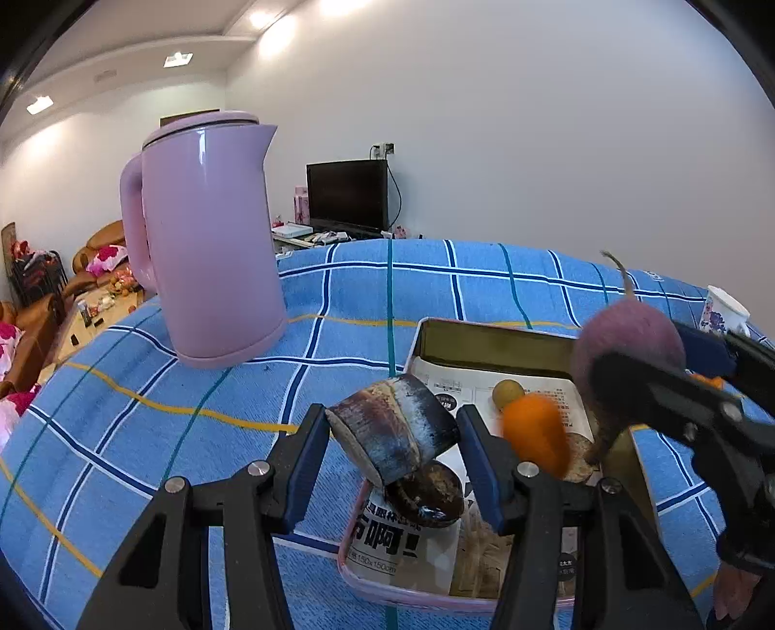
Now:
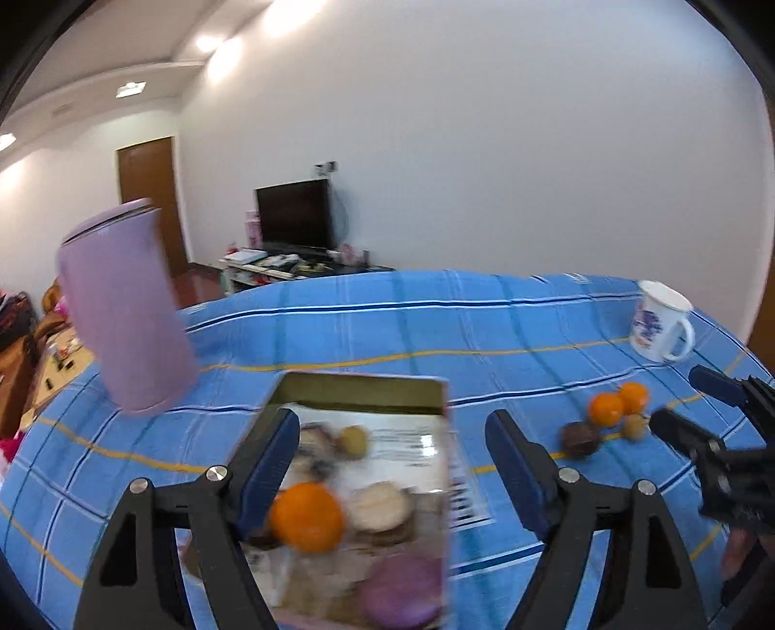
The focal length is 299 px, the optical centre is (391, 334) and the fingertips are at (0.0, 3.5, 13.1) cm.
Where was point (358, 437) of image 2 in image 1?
[516, 391]
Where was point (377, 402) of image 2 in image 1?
[514, 363]
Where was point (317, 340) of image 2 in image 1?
[427, 300]
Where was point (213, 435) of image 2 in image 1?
[324, 390]
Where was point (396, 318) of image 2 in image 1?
[509, 287]
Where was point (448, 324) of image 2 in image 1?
[556, 300]
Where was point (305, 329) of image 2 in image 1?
[416, 286]
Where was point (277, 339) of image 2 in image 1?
[383, 295]
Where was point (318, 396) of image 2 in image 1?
[451, 352]
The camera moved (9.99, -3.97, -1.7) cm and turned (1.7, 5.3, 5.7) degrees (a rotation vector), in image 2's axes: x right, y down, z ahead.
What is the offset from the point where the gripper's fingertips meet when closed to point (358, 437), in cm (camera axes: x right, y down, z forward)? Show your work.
Same point in image 1: (516, 391)
Lens distortion: too large to triangulate
Depth ≈ 22.3 cm
Right of the camera ≈ -2.5 cm
Down from the camera ≈ 8.1 cm
From the fingertips = (right, down, depth) − fingertips = (-2.5, 8.1, 22.3) − (0.0, 3.5, 13.1) = (-2.5, 4.6, 9.2) cm
Would closing now pinch that exact spot? no
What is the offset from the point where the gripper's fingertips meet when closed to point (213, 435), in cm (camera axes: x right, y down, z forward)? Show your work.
Same point in image 1: (324, 390)
Lens distortion: too large to triangulate
Depth ≈ 23.3 cm
Right of the camera ≈ -16.7 cm
Down from the camera ≈ 9.6 cm
From the fingertips = (right, down, depth) − fingertips = (-16.7, 9.6, 23.3) − (0.0, 3.5, 13.1) = (-16.7, 6.1, 10.2) cm
Would closing now pinch that exact spot? no
